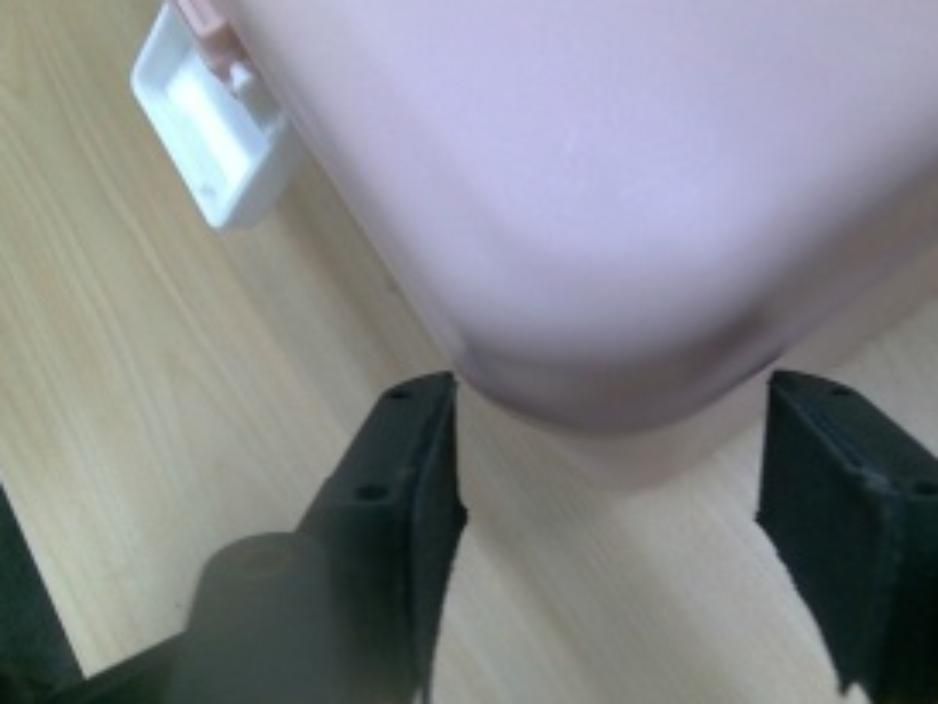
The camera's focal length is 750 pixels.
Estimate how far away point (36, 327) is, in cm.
27.0
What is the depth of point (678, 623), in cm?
21.3
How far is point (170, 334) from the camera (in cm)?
26.1
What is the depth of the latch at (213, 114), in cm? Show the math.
Physical size ≈ 4.5 cm
Endpoints: (159, 19), (267, 207)
Size in the image = √((267 - 159)² + (207 - 19)²) = 217 px
Depth = focal length · physical size / size in the image = 750 · 4.5 / 217 = 15.6 cm
